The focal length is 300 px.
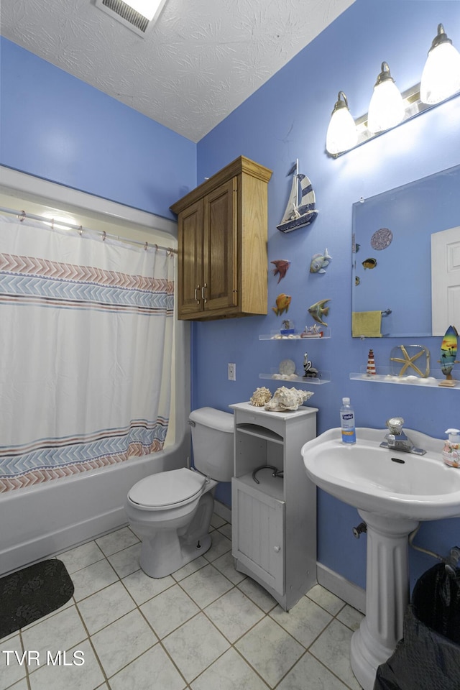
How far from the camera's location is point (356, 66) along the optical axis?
140 centimetres

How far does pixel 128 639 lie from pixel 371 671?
3.15 ft

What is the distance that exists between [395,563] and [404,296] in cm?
102

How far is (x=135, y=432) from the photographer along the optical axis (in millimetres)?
2189

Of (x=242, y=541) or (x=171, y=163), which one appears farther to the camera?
(x=171, y=163)

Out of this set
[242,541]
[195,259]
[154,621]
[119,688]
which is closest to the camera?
[119,688]

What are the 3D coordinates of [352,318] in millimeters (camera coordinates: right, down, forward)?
(574, -126, 1404)

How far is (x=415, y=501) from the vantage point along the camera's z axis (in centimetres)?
83

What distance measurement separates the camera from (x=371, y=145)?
1352 millimetres

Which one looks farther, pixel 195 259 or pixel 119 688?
pixel 195 259

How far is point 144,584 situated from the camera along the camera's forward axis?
1562 mm

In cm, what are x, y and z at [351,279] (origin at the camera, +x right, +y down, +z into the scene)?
(57, -31, 142)

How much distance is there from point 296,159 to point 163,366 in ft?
5.44

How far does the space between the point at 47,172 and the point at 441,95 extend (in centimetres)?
197

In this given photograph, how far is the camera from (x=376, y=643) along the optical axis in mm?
1107

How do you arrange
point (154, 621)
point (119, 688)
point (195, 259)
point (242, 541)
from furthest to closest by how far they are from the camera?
point (195, 259)
point (242, 541)
point (154, 621)
point (119, 688)

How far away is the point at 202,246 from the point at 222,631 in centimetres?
201

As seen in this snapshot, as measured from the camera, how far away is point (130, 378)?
214 cm

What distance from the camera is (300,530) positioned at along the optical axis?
57.3 inches

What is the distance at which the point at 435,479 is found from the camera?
1036mm

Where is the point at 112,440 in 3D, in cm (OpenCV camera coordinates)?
(-81, 66, 207)

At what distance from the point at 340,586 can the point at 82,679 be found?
1.14m
